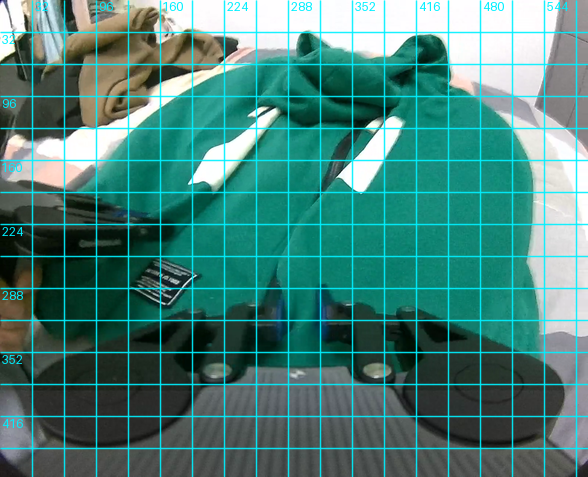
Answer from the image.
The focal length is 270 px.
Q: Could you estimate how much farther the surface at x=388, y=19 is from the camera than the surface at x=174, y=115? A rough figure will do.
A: 78 cm
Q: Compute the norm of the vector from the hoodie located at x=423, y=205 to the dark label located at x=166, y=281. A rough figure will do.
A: 22 cm
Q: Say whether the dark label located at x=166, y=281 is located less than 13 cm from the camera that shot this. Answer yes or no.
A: No
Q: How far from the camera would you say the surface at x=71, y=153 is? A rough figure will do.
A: 39 cm
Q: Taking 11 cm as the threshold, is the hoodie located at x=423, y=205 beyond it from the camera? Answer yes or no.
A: Yes
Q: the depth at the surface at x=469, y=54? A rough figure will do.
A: 106 cm
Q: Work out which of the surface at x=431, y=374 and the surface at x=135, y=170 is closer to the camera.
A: The surface at x=431, y=374
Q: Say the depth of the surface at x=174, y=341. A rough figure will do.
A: 6 cm
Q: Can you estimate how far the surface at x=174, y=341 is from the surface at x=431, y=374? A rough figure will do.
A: 7 cm
